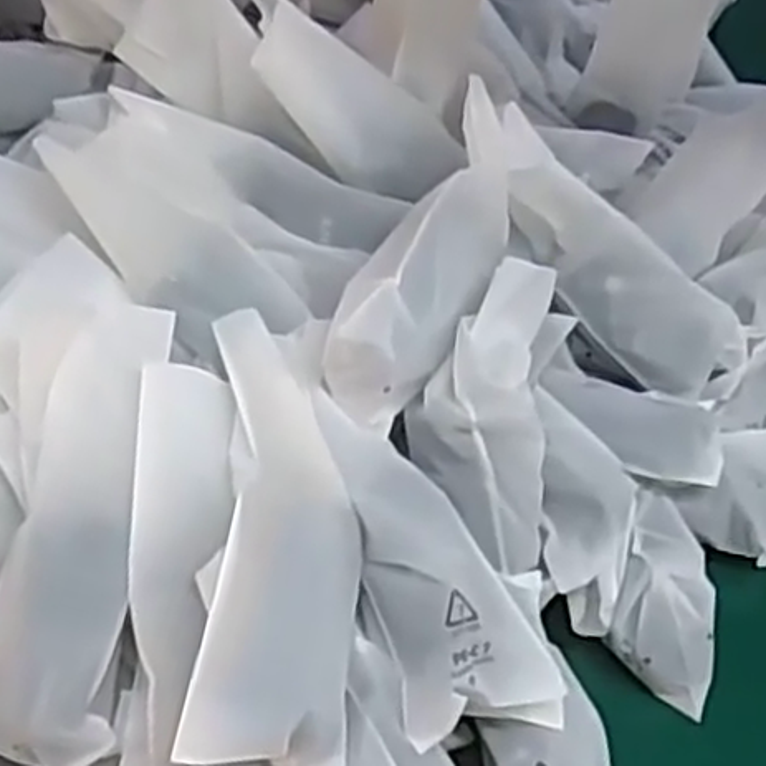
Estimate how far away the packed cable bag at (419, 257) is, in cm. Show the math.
Opposite edges: (501, 126), (337, 403)
True span ≈ 11.5 cm
Apparent span = √((501 − 337)² + (403 − 126)²) = 322 px
Focal length ≈ 1130 px
Depth = focal length × true span / apparent span = 1130 × 11.5 / 322 = 40.4 cm
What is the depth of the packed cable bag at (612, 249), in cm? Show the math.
Opposite edges: (502, 130), (744, 359)
True span ≈ 13.3 cm
Apparent span = √((744 − 502)² + (359 − 130)²) = 333 px
Depth = focal length × true span / apparent span = 1130 × 13.3 / 333 = 45.1 cm
